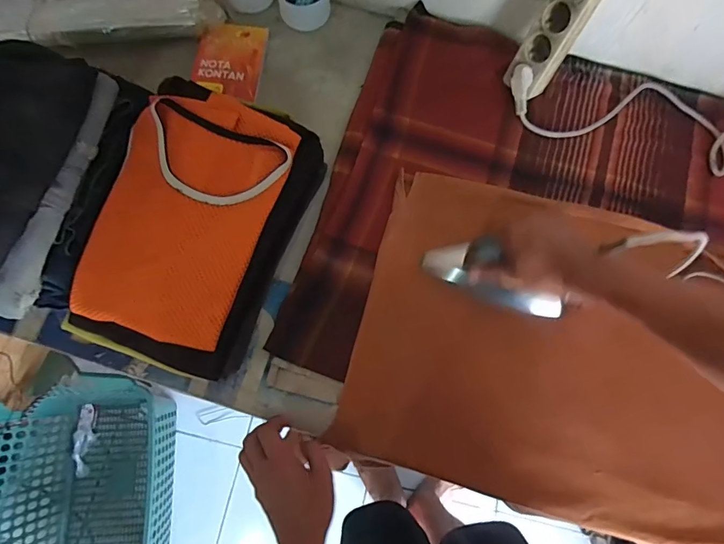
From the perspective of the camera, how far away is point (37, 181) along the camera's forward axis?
18.12 inches

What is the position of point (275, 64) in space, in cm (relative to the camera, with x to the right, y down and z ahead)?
(-13.8, -33.3, 68.4)

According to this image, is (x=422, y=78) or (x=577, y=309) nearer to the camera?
(x=577, y=309)

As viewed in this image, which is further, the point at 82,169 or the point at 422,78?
the point at 422,78

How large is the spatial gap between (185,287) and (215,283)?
34 millimetres

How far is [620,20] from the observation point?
0.61 meters

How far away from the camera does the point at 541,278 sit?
484 mm

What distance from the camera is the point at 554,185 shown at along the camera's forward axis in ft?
2.09

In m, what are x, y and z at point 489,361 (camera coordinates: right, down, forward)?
(0.176, 0.124, 0.590)

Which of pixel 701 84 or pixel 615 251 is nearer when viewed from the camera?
pixel 615 251

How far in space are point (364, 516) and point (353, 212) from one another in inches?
22.18

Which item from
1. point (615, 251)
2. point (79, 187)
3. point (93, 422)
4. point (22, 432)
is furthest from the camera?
point (93, 422)

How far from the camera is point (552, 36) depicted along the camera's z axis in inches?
23.12

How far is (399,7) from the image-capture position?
2.307 feet

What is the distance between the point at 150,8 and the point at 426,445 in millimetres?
769

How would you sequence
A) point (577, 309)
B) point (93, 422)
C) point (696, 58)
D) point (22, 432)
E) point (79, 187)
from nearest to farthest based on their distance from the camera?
1. point (79, 187)
2. point (577, 309)
3. point (696, 58)
4. point (22, 432)
5. point (93, 422)

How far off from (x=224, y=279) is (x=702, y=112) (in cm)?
75.7

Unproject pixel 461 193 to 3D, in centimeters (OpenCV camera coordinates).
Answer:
(14.4, -11.3, 61.5)

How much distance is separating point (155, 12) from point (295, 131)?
1.182ft

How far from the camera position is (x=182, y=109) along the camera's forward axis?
52.8 cm

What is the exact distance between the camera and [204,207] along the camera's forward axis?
50.4 centimetres

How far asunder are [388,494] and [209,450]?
1.826 ft

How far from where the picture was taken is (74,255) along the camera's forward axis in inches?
20.58
